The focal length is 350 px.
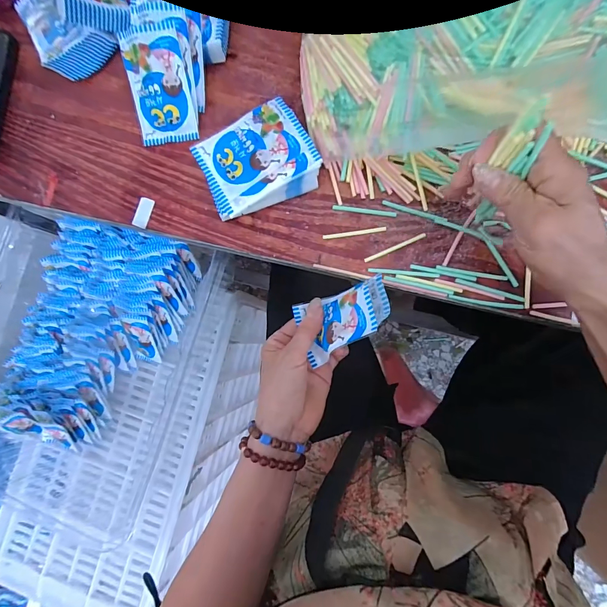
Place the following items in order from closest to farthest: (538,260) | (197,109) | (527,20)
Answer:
(538,260)
(527,20)
(197,109)

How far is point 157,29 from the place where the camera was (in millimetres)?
345

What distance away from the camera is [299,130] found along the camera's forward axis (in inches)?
13.40

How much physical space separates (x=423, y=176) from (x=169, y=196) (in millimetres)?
264

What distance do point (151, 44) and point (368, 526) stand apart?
49.5 cm

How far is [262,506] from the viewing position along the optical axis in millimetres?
303

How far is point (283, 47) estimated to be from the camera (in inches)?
14.98

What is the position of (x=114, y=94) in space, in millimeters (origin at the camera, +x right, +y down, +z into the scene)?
(-215, -238, 401)

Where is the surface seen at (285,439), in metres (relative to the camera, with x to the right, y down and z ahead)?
(-0.015, 0.117, 0.304)

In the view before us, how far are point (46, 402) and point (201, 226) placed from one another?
0.40 meters

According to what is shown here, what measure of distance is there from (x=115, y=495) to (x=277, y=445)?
1.470 ft

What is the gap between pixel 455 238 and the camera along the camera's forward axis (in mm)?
330

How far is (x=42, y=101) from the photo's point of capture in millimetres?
421

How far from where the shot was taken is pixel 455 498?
0.33 meters

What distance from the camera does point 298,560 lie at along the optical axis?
0.33m

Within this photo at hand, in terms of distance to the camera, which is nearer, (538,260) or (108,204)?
(538,260)

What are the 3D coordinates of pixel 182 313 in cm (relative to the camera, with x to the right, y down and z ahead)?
(-19.7, 1.6, 57.4)

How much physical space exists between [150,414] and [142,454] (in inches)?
2.52

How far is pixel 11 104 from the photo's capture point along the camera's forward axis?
1.392ft

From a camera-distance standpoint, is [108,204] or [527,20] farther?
[108,204]

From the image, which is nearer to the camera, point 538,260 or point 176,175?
point 538,260

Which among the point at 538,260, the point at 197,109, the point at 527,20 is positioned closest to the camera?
the point at 538,260

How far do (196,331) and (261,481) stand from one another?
32.2 cm
